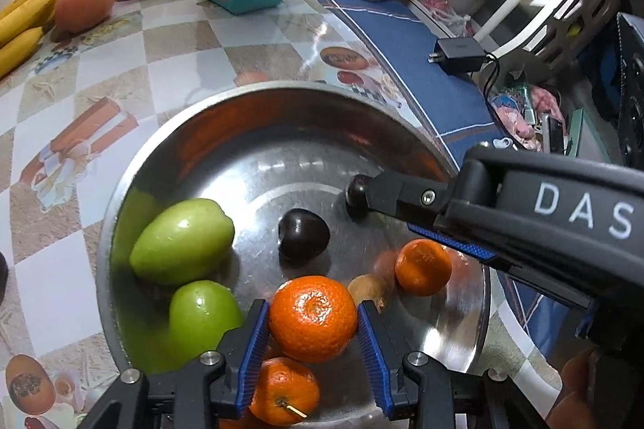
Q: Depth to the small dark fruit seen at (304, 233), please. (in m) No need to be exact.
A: 0.14 meters
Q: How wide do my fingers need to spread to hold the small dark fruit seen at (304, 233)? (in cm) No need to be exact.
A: 3 centimeters
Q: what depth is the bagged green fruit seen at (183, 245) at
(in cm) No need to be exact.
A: 11 centimeters
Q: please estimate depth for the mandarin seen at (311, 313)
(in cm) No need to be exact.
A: 11 centimeters
